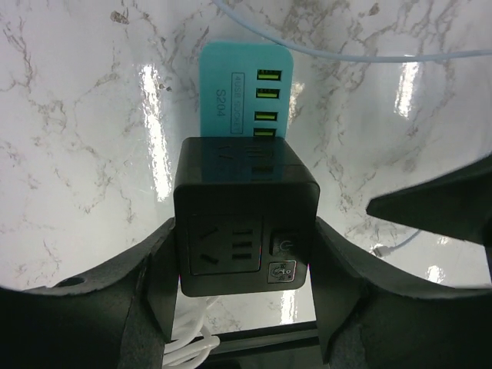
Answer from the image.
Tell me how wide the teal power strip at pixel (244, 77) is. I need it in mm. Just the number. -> 47
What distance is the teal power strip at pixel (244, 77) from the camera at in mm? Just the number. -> 154
